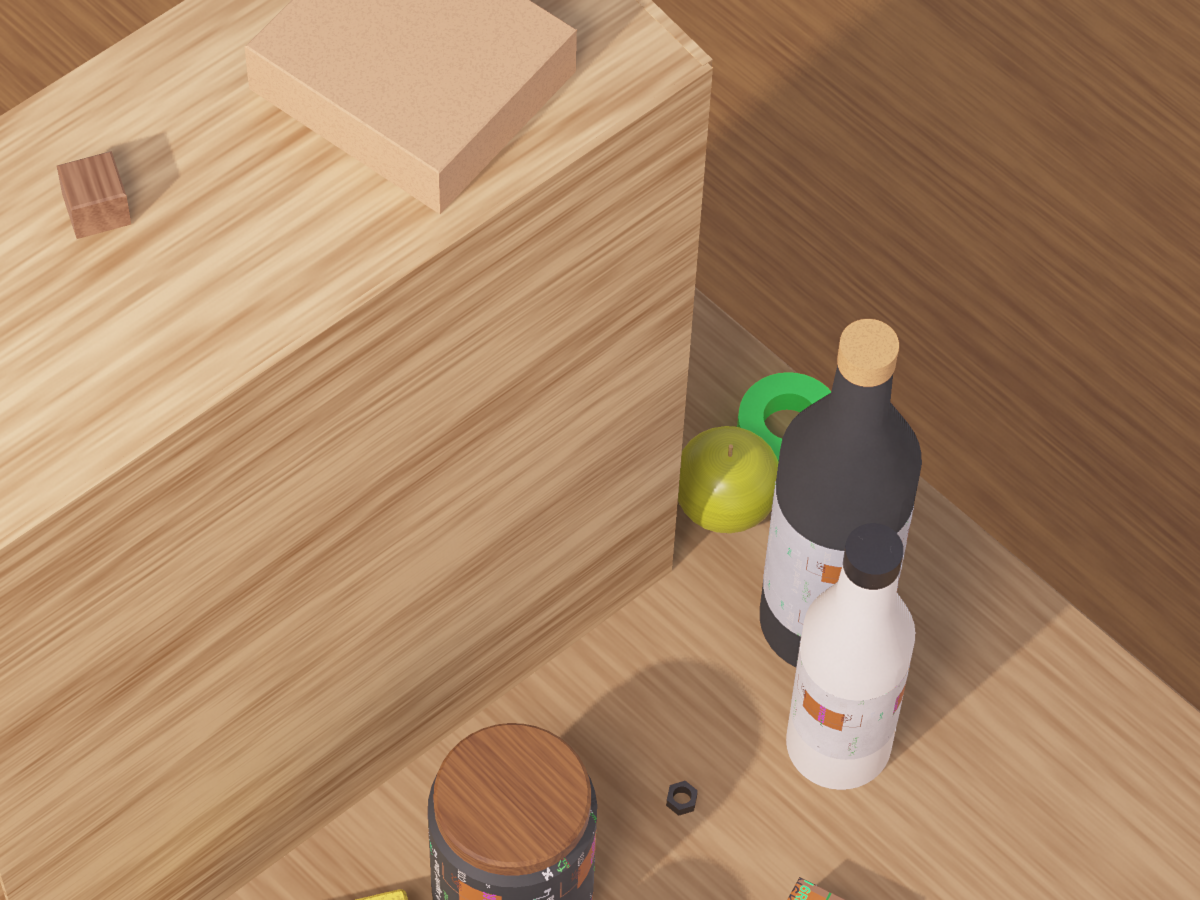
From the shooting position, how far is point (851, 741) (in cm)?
195.8

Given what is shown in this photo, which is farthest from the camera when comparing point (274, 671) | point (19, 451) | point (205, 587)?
point (274, 671)

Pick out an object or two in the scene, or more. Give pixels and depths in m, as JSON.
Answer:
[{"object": "jar", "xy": [512, 819], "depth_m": 1.857}, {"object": "box", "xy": [414, 81], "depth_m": 1.600}]

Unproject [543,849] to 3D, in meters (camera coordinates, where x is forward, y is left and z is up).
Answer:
(1.849, 0.029, -0.207)

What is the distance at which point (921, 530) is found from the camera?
6.881 ft

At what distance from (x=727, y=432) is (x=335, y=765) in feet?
1.014

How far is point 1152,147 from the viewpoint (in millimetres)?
3249

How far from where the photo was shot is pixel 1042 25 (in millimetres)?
3315

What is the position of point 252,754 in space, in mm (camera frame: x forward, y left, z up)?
(1855, 181, -158)

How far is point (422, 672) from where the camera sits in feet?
6.339

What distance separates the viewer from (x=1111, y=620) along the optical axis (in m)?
3.007

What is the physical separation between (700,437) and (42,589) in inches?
23.21

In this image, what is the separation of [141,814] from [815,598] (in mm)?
379

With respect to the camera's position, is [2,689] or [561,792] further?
[561,792]

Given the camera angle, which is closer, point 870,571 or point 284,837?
point 870,571

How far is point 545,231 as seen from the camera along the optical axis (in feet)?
5.422

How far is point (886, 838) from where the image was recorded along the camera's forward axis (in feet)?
6.559

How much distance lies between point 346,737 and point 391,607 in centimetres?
11.5
